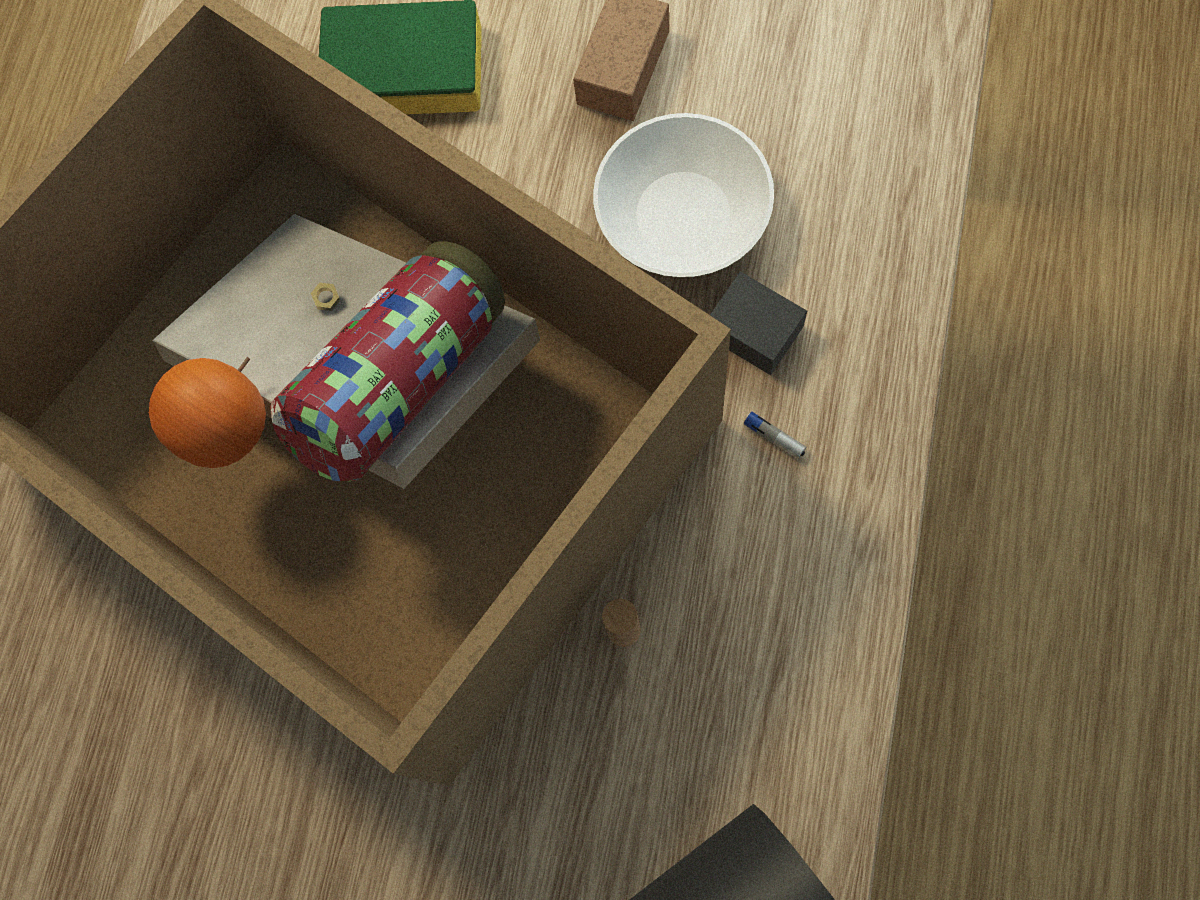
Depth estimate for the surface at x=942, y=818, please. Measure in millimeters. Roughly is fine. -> Roughly 1465 mm.
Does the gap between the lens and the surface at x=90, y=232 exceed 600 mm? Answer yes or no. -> Yes.
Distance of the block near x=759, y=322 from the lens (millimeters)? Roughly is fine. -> Roughly 894 mm.
